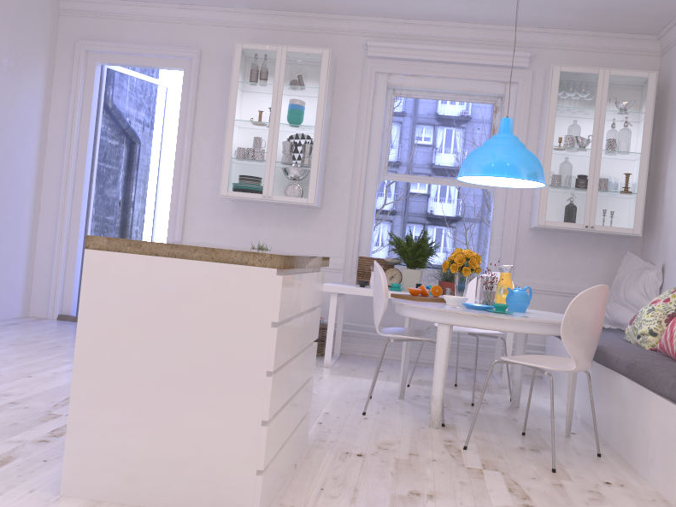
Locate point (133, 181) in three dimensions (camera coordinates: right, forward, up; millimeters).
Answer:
(-2050, 7606, 720)

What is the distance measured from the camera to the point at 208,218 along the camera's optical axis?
22.3 ft

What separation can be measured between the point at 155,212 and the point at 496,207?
3525 mm

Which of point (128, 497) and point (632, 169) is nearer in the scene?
point (128, 497)

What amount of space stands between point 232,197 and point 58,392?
277cm

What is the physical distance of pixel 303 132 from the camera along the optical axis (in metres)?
6.29

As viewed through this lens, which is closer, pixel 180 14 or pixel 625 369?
pixel 625 369

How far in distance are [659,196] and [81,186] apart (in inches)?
197

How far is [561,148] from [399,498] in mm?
4042

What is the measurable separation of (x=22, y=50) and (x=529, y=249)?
4622 mm

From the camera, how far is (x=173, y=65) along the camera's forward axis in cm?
688

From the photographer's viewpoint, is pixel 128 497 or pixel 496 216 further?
pixel 496 216

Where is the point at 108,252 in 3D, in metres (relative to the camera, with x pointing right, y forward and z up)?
(-0.74, 2.44, 0.00)

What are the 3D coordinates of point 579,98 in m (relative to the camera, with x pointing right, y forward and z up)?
(1.93, 6.05, 1.24)

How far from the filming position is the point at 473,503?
2793 mm

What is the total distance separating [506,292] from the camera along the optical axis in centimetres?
460

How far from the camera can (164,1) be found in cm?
672

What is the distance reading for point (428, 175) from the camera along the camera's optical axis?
6.72m

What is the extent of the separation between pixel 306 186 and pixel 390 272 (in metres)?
0.99

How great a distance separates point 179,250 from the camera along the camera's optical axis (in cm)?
241

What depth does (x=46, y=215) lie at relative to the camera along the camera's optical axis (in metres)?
6.95

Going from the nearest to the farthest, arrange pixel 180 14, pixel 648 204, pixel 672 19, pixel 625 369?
pixel 625 369, pixel 672 19, pixel 648 204, pixel 180 14

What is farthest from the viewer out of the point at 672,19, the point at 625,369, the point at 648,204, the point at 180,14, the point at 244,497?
the point at 180,14
